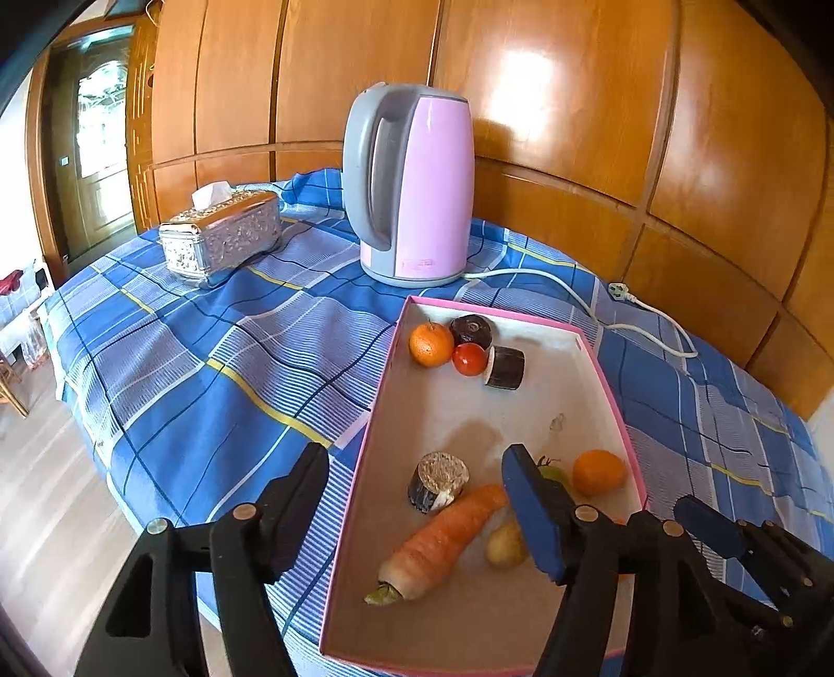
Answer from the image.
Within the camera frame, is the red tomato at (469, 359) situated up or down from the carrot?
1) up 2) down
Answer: 1) up
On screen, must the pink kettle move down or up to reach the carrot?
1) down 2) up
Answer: 1) down
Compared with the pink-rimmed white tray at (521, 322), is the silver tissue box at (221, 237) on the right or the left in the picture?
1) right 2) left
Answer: 2) left
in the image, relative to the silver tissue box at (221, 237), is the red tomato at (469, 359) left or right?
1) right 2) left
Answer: 1) right
